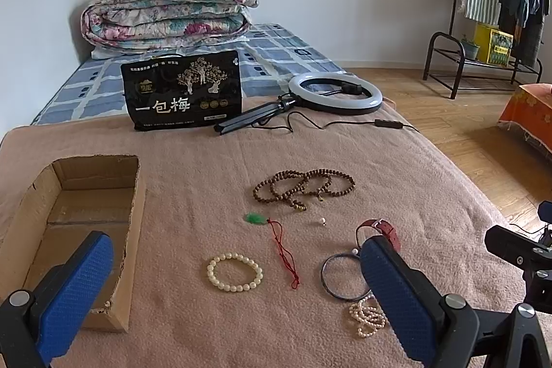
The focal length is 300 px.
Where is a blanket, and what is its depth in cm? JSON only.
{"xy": [166, 11], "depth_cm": 111.5}
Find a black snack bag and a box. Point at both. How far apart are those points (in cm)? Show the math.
Black snack bag: pixel (169, 92), depth ≈ 58.1 cm
Box: pixel (77, 195), depth ≈ 43.9 cm
Gap in the image plane ≈ 22.7 cm
Depth gap = 58.1 - 43.9 = 14.2 cm
Total distance = √(gap in the image plane² + depth gap²) = √(22.7² + 14.2²) = 26.8 cm
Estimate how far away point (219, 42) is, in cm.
123.0
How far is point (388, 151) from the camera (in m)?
0.54
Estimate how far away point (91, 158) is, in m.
0.43
